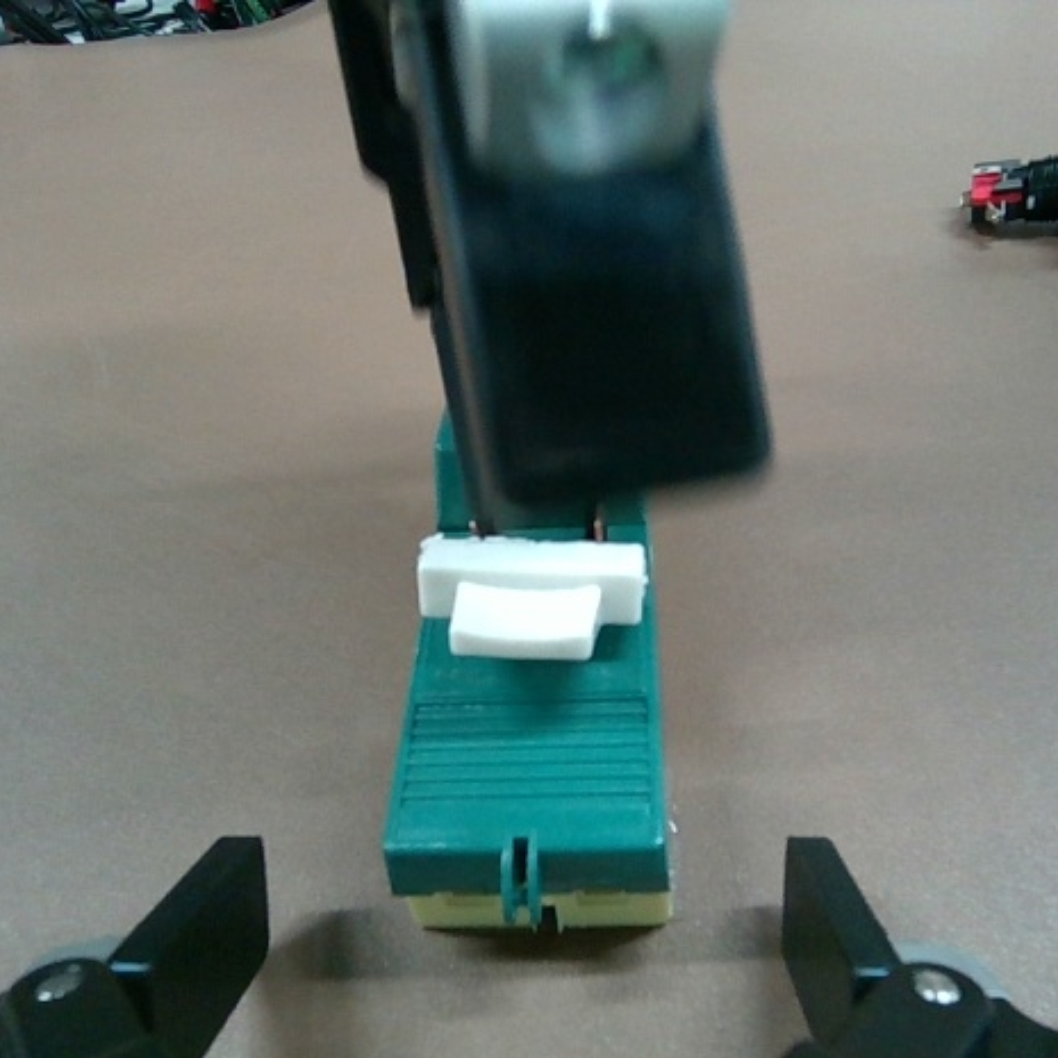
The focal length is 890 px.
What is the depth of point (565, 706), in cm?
14.5
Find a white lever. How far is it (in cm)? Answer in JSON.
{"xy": [529, 601], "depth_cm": 14.4}
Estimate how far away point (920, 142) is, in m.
0.385
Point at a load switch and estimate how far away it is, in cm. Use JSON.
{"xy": [529, 754], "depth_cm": 13.9}
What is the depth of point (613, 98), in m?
0.090
